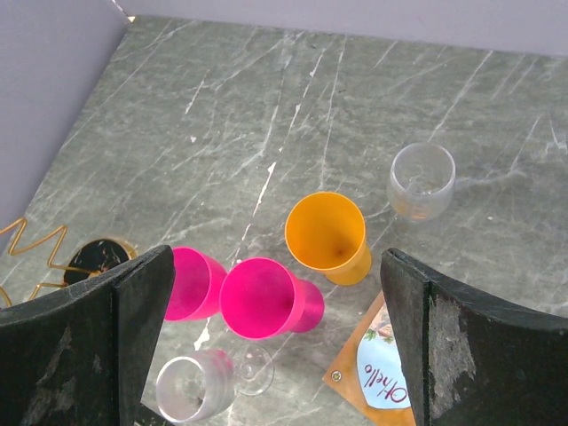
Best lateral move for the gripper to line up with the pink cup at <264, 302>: left.
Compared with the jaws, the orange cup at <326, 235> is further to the right in the image.
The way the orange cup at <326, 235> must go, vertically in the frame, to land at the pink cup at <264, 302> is down.
